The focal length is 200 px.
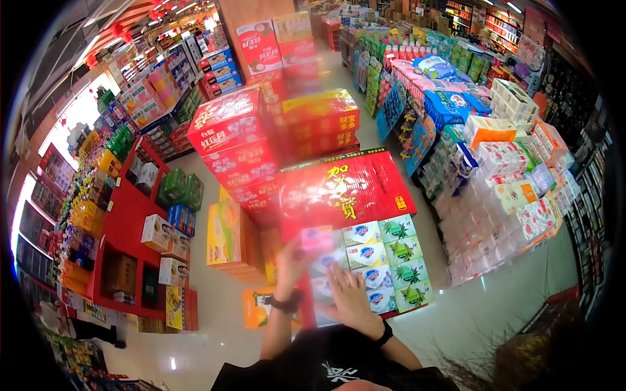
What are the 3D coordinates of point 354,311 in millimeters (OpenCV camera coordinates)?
(90, 250, 375)

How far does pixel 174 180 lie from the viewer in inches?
67.67

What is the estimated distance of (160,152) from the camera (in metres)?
2.288

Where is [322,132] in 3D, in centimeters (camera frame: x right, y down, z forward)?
(4.0, -28.2, 86.9)

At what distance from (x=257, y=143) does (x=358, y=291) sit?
0.568 metres

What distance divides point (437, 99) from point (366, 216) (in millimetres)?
1225

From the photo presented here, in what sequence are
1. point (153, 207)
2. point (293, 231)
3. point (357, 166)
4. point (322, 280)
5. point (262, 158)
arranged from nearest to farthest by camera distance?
point (322, 280) → point (293, 231) → point (357, 166) → point (262, 158) → point (153, 207)

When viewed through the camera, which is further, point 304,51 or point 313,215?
point 304,51

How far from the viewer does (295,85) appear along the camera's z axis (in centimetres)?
142.2

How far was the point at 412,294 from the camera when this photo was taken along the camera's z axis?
0.414 metres

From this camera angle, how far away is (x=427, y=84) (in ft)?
3.947

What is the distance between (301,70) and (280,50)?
0.769 ft

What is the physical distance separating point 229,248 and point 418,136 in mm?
1605

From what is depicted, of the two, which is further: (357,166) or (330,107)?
(330,107)

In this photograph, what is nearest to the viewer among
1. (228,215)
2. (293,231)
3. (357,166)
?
(293,231)

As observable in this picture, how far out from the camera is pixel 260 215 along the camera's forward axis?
108.9 cm

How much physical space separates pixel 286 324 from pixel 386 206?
16.78 inches

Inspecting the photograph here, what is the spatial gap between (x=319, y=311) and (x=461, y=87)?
190.5 centimetres

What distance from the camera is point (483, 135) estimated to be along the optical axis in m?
0.772

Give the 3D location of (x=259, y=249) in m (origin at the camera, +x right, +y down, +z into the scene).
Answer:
(-0.319, 0.318, 1.136)

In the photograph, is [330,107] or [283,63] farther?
[283,63]

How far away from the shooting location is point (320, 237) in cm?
46.1

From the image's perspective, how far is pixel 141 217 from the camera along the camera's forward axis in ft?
4.294
